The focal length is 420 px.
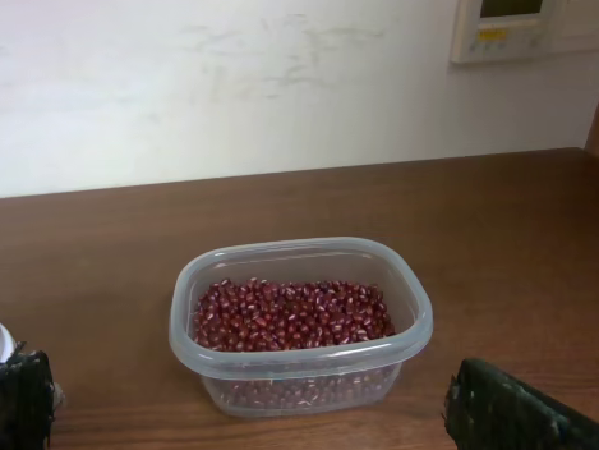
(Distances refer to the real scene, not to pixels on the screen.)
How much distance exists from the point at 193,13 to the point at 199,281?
0.378 meters

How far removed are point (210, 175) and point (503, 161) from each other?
0.444 meters

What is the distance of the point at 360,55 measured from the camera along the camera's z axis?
0.574 m

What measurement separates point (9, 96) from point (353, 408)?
0.559 meters

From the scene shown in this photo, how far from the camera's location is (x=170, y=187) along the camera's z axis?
591mm

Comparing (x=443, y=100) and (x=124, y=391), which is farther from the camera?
(x=443, y=100)

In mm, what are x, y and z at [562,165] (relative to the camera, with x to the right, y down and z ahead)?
(383, -87, 646)

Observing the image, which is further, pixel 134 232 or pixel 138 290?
pixel 134 232

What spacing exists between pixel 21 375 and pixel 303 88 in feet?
1.816

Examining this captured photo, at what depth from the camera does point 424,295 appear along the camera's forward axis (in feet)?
0.874

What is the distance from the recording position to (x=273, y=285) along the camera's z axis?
315mm

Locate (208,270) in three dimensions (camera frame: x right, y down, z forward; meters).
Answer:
(-0.068, 0.034, 0.303)

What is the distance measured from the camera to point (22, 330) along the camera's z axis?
0.339 meters

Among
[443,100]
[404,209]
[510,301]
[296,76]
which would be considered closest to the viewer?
[510,301]

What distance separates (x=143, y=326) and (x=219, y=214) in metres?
0.205

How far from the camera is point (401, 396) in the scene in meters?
0.291

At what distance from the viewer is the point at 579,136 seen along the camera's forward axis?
70.3 centimetres

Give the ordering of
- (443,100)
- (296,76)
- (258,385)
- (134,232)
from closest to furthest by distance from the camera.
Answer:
(258,385)
(134,232)
(296,76)
(443,100)

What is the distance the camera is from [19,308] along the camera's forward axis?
36.3 centimetres

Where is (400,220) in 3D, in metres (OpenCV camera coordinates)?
(0.117, -0.005, 0.504)

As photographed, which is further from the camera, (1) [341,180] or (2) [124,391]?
(1) [341,180]

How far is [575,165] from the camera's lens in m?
0.645

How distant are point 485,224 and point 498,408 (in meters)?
0.454
